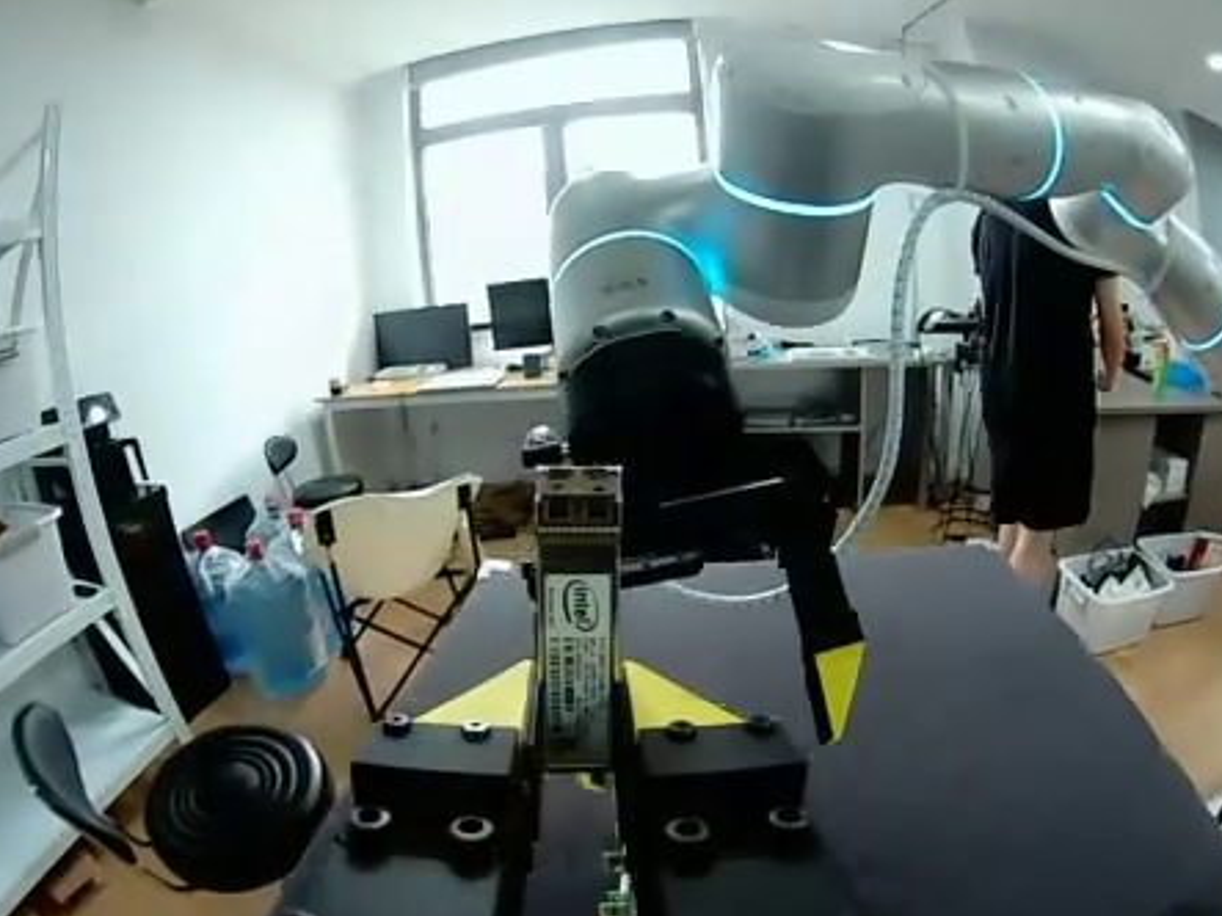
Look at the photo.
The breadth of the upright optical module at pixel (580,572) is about 1.6 centimeters.
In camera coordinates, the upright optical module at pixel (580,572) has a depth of 10.9 centimeters.
